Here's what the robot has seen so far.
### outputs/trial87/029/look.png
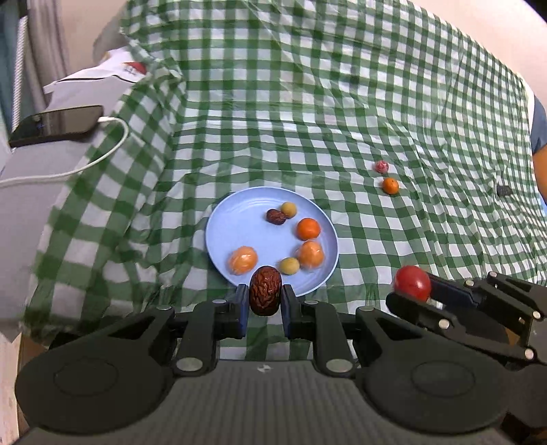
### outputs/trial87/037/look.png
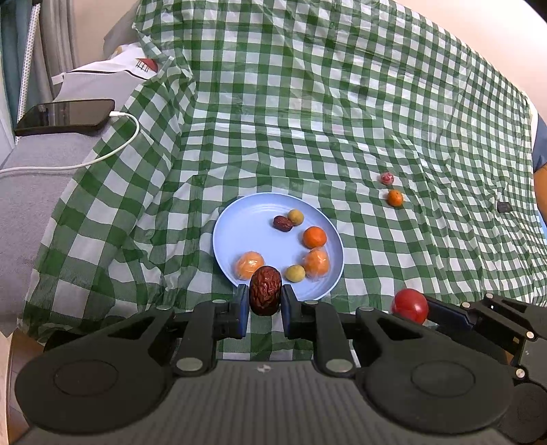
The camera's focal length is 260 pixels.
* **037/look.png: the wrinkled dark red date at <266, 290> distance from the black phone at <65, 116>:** 14.1 in.
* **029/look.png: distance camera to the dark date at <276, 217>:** 15.9 in.
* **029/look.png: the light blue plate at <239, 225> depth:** 15.7 in.
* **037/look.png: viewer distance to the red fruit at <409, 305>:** 6.0 in.
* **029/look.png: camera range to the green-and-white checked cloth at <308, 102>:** 24.6 in.
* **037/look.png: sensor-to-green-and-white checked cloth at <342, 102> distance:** 24.9 in.
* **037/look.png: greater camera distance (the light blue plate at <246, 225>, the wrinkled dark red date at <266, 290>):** The light blue plate.
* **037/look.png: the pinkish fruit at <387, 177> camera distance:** 21.0 in.
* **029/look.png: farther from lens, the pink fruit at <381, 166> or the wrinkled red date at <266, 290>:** The pink fruit.
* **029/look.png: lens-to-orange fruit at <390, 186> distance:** 19.4 in.
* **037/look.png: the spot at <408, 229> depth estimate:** 18.5 in.
